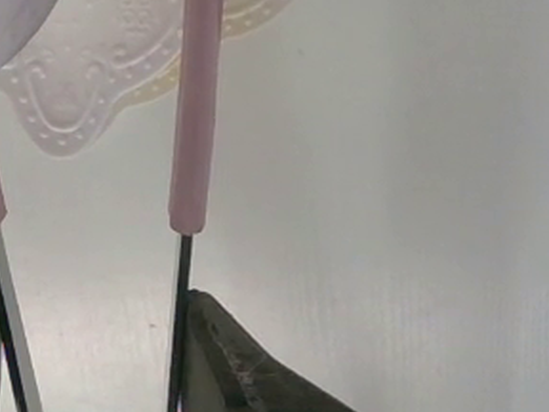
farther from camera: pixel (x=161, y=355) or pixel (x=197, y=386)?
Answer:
pixel (x=161, y=355)
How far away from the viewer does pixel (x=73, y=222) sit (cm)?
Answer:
43.1 centimetres
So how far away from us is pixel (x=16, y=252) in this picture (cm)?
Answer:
43.5 centimetres
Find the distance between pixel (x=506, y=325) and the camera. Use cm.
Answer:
46.2 centimetres
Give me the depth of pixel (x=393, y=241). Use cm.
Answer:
44.3 centimetres
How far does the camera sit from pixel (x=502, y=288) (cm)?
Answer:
45.5 centimetres
